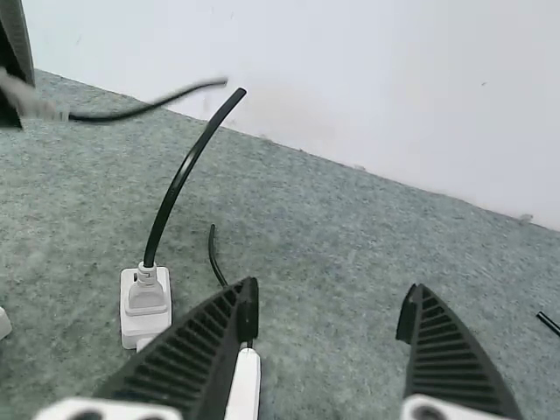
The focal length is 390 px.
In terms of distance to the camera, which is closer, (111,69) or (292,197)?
(292,197)

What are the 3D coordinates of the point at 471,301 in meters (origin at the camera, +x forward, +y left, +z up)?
(0.332, -0.153, -0.076)

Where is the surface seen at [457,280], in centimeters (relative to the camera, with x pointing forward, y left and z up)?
(35.0, -14.9, -6.1)

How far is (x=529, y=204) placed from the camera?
0.45 meters

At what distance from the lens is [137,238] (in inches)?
12.32

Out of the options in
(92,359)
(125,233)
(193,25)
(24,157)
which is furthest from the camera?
(193,25)

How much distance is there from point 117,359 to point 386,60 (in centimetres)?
36.1

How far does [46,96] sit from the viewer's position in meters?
0.47

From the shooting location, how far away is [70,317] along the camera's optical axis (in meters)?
0.25

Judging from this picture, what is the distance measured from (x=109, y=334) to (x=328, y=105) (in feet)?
1.07

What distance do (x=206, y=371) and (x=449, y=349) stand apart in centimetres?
5.6

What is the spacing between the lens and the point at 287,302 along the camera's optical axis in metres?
0.29

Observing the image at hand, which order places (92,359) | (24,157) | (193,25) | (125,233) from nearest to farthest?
(92,359) → (125,233) → (24,157) → (193,25)

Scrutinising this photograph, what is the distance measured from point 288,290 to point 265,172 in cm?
16.7

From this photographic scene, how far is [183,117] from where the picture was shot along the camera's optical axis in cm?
49.8

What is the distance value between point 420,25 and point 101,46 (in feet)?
1.23

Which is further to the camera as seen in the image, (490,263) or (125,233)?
(490,263)

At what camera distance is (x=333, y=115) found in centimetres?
45.6

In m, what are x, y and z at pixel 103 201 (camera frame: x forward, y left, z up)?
(0.339, 0.158, 0.008)

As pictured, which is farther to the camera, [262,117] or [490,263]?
[262,117]

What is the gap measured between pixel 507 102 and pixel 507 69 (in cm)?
3.3

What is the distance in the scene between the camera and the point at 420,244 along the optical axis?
15.02 inches

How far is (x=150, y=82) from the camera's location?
0.50 meters
